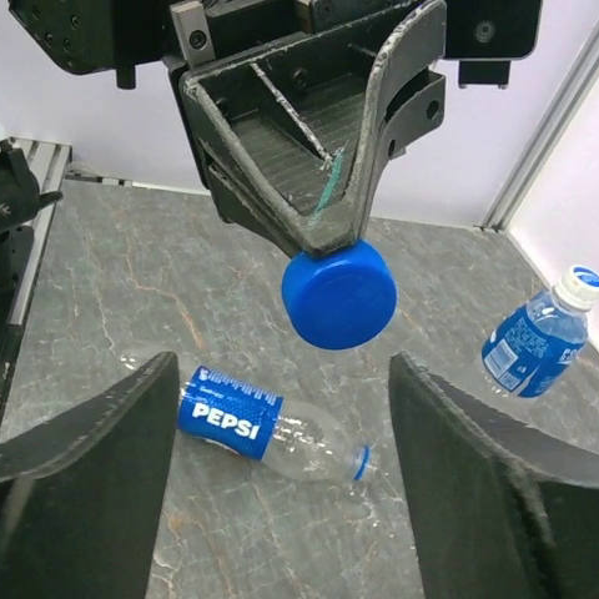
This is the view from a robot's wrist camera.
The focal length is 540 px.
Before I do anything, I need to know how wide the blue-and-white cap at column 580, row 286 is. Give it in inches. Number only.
1.2

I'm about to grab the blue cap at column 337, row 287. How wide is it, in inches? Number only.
1.1

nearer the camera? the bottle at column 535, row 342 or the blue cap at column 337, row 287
blue cap

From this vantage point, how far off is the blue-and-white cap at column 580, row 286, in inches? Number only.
16.2

